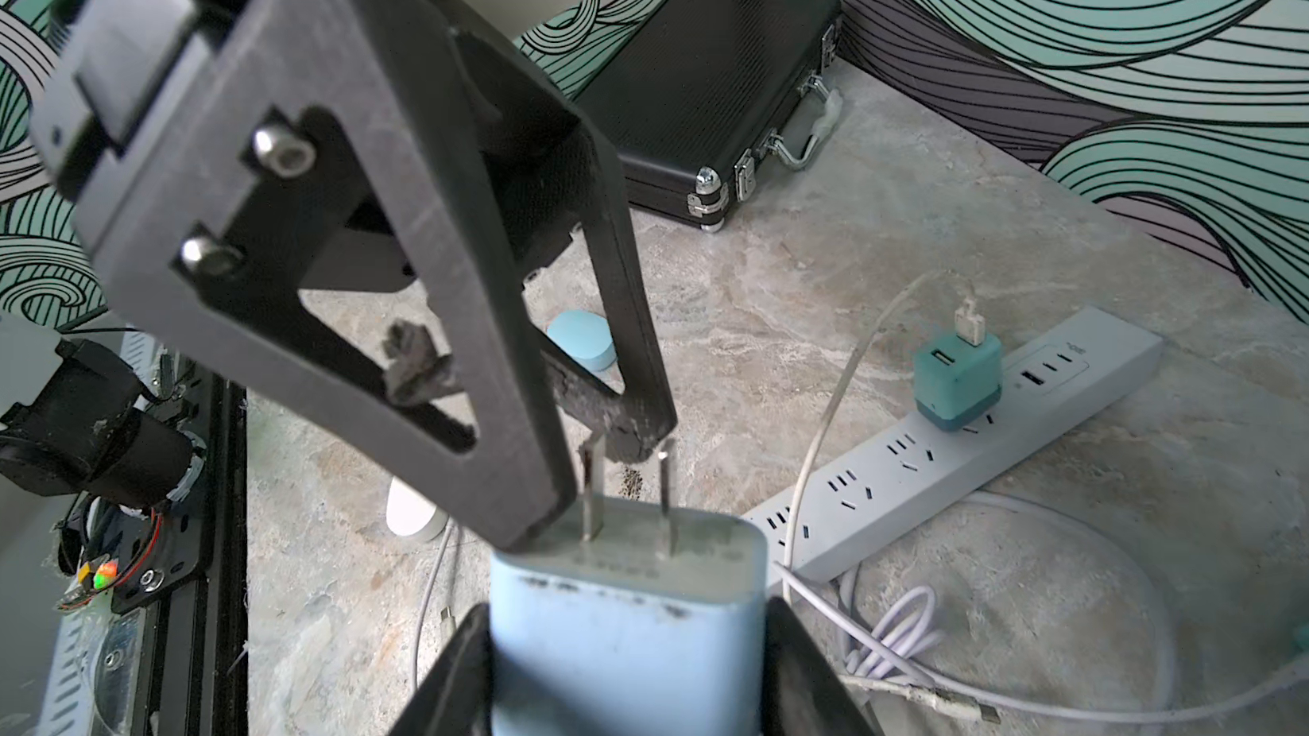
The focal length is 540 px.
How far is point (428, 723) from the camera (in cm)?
6.8
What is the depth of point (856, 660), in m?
0.296
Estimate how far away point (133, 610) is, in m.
0.403
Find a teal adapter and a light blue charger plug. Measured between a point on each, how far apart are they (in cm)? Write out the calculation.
Teal adapter: pixel (957, 379), depth ≈ 29.7 cm
Light blue charger plug: pixel (626, 679), depth ≈ 7.6 cm
Difference in the image plane ≈ 18.8 cm
Depth difference = 29.7 − 7.6 = 22.1 cm
Straight-line distance = √(difference in the image plane² + depth difference²) = √(18.8² + 22.1²) = 29.0 cm
